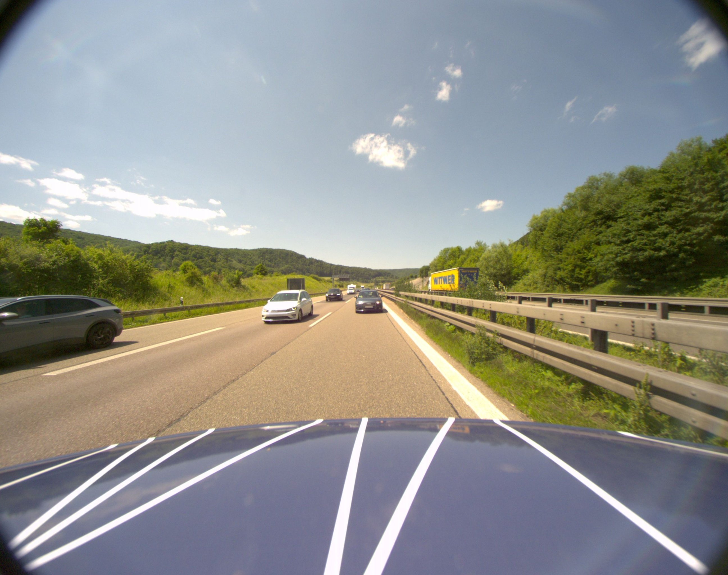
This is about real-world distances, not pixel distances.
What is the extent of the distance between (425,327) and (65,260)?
63.8ft

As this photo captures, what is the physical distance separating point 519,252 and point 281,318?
4575cm

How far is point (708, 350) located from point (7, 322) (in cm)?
1326

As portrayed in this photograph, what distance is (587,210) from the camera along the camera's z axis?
36101 mm

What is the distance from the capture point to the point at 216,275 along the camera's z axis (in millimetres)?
29104

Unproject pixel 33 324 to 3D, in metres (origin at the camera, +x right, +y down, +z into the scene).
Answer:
(-7.90, 0.81, 6.08)

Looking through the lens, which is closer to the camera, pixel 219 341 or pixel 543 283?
pixel 219 341

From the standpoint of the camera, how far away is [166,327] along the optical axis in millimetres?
13012

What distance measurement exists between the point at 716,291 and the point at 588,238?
44.2 ft

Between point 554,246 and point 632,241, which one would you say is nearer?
point 632,241

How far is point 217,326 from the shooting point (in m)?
12.4

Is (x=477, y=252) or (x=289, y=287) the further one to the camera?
(x=477, y=252)

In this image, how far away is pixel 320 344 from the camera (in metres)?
7.69

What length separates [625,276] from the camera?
2253cm

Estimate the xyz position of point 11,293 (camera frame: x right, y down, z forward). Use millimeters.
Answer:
(-16752, 167, 12106)

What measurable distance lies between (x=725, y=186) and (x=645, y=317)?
24953 mm

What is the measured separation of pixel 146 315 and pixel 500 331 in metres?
16.6

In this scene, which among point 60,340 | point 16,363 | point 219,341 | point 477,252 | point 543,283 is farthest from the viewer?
point 477,252

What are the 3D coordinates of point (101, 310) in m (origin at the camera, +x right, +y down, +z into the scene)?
(-7.92, 0.60, 7.68)

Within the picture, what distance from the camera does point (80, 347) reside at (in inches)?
274

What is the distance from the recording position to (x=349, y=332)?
31.5 ft

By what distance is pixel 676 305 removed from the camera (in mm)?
15890

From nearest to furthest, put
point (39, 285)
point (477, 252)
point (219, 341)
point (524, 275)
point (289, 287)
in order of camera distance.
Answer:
point (219, 341), point (39, 285), point (524, 275), point (289, 287), point (477, 252)
